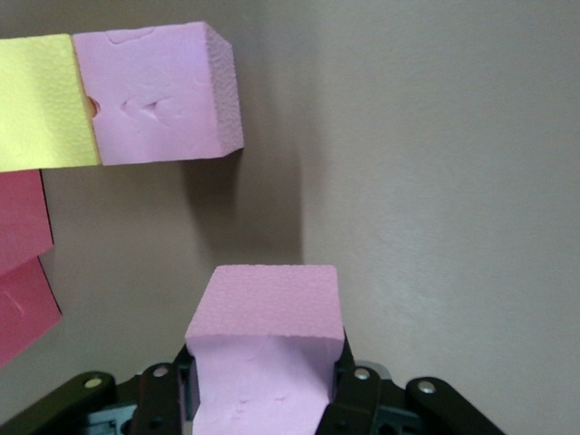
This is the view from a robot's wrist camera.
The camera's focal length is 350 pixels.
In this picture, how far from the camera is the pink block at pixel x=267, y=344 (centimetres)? Looks like 12.0 cm.
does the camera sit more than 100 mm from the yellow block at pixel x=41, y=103 Yes
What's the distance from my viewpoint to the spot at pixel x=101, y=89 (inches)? About 6.4 in.
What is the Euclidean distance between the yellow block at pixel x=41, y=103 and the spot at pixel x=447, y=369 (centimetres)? About 30.3 cm apart.
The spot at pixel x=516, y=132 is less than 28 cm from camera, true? Yes
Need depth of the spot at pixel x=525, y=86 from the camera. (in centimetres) Roughly 20.1 cm from the viewpoint.
